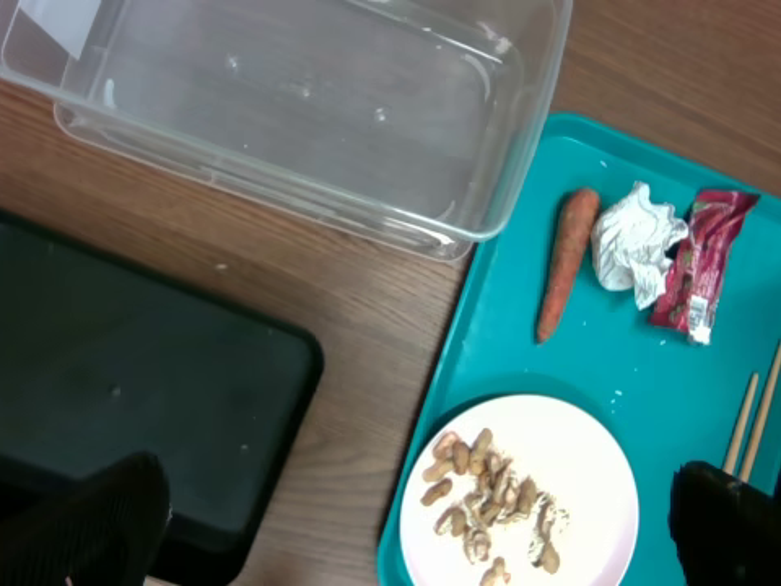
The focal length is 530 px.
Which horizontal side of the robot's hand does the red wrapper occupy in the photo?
right

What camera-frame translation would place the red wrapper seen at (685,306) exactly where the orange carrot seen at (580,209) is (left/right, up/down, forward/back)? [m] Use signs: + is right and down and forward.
-0.088, -0.076, -0.011

